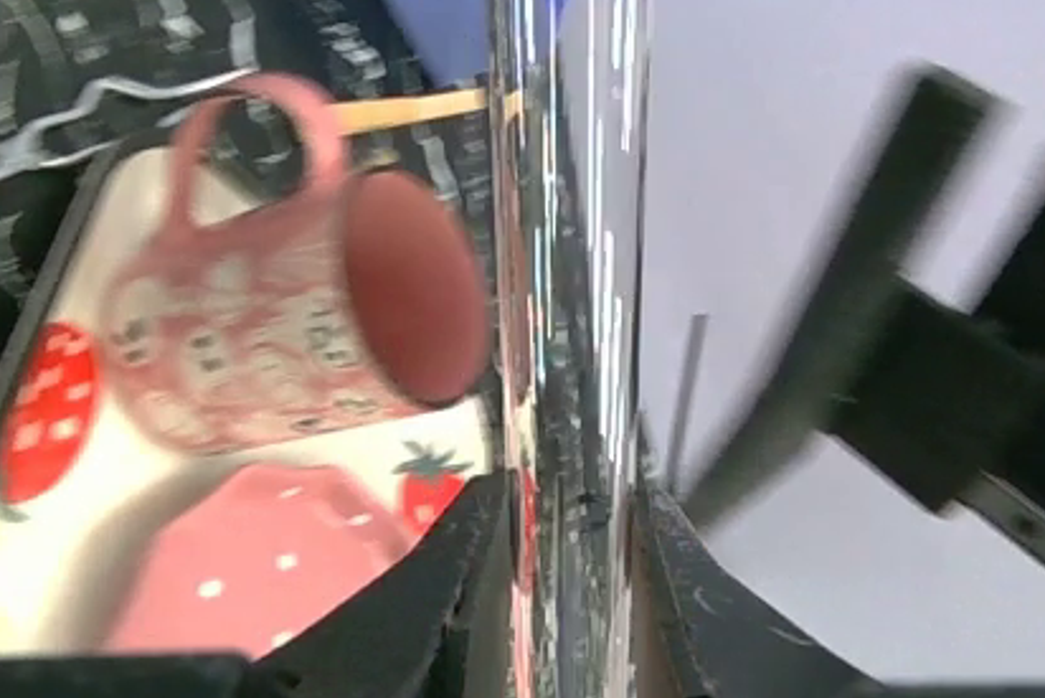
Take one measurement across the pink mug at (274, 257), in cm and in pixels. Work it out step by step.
True span ≈ 12.9 cm
Endpoints: (109, 291), (457, 220)
Span in the image = √((457 - 109)² + (291 - 220)²) = 355 px
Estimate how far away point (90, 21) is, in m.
0.39
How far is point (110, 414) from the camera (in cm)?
36.3
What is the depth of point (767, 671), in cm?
7.9
